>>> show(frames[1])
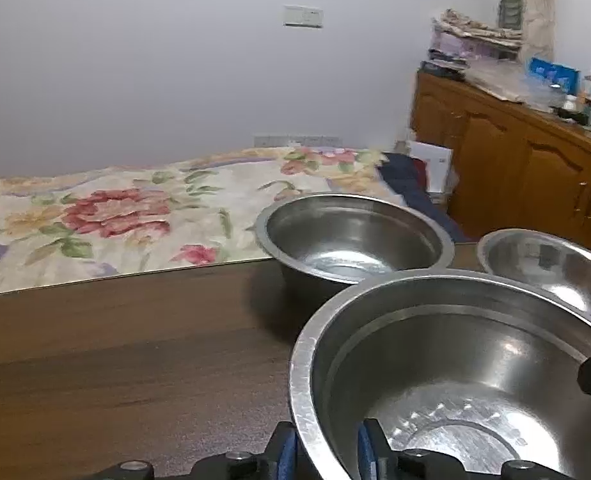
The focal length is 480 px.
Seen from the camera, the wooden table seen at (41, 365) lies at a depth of 0.25 m.
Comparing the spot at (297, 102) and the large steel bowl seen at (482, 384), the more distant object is the spot at (297, 102).
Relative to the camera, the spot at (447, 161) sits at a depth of 2.01 m.
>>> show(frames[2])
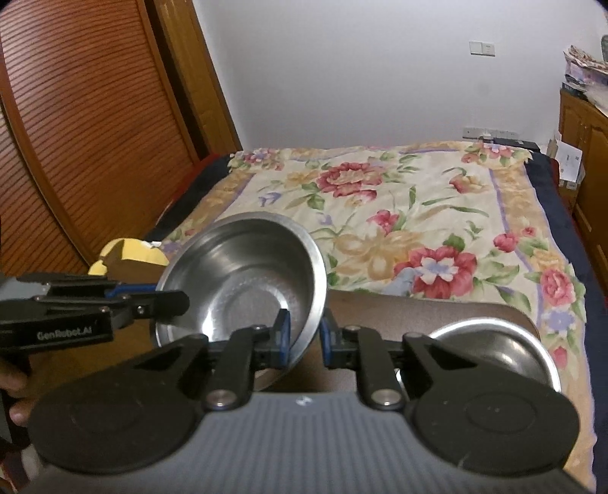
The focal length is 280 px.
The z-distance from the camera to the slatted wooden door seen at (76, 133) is 0.68 m.
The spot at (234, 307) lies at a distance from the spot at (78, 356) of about 0.36 m.
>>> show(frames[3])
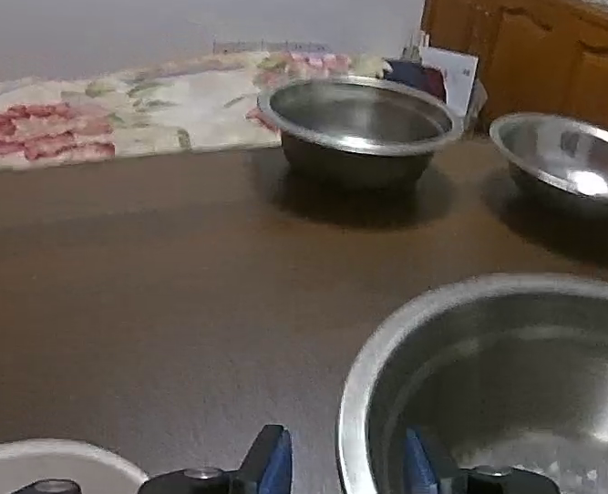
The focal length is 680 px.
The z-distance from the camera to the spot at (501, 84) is 2.02 m.
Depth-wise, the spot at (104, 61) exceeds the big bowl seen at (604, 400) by 1.91 m.
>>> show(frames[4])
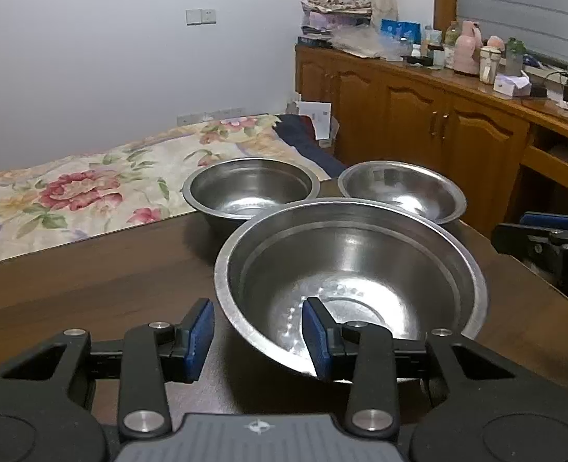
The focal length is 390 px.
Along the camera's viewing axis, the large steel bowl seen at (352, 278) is 0.31 m out.
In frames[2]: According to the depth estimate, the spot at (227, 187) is 1.19 m from the camera.
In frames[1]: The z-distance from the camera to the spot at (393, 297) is 0.23 m.
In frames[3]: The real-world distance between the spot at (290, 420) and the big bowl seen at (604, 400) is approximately 0.12 m.
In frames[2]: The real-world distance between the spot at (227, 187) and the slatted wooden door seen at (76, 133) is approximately 0.70 m.
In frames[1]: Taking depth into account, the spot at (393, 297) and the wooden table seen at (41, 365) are 0.20 m apart.
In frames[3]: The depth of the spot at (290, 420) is 0.26 m.
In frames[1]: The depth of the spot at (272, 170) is 1.33 m.
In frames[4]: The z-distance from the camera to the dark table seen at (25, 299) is 0.28 m.
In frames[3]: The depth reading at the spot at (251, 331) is 0.30 m.
